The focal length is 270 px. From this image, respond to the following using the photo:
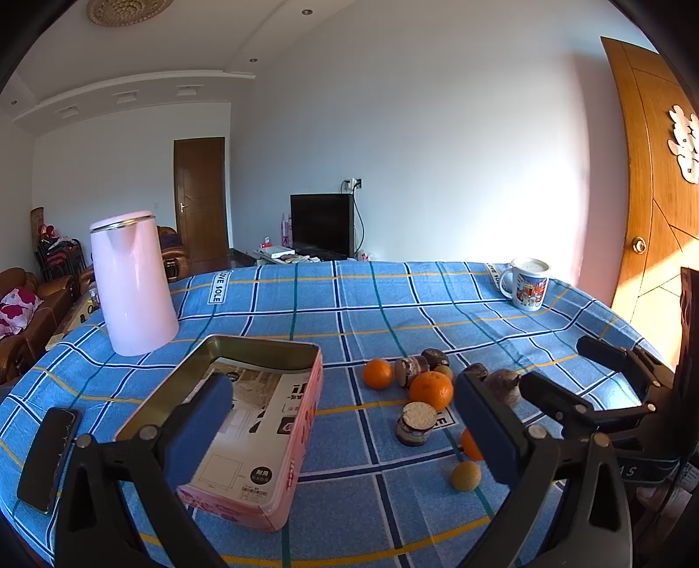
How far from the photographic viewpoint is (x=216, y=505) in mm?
123

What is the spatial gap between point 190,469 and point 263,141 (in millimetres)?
3407

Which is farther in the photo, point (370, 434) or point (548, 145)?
point (548, 145)

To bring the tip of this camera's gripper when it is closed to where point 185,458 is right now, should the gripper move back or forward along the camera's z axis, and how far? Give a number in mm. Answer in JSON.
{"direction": "back", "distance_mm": 66}

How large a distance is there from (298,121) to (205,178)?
233.8 cm

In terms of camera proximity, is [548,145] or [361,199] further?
[361,199]

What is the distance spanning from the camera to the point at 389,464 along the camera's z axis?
0.19 m

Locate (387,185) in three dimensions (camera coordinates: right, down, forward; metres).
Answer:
(0.290, -0.721, 1.582)

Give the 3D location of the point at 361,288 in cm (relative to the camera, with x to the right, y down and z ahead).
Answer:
(3.6, -2.0, 51.5)

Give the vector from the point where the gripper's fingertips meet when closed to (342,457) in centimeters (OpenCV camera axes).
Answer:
(0.0, 10.2, 7.2)

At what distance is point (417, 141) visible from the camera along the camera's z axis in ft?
4.32

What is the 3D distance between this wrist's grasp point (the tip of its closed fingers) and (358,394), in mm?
168

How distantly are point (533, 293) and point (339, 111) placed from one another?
193.4 centimetres

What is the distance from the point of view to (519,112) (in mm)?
817

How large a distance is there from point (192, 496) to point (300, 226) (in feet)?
7.17

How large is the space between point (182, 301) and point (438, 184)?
1.36 meters

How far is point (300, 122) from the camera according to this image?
2079 millimetres

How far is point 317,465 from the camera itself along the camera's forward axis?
0.641 ft

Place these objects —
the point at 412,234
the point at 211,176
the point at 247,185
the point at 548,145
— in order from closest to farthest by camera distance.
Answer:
the point at 548,145 < the point at 412,234 < the point at 247,185 < the point at 211,176

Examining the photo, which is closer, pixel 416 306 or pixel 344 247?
pixel 416 306

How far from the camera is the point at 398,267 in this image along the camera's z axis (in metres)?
0.56

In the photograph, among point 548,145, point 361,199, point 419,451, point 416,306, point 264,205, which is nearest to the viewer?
point 419,451

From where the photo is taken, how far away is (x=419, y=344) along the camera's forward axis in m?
0.38

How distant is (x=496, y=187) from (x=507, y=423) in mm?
1355

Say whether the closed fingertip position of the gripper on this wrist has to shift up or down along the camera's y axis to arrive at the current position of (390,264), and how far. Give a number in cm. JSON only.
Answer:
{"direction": "up", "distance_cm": 10.8}

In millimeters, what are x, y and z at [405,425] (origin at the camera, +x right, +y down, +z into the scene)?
(55, 110, 210)

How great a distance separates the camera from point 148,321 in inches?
13.08
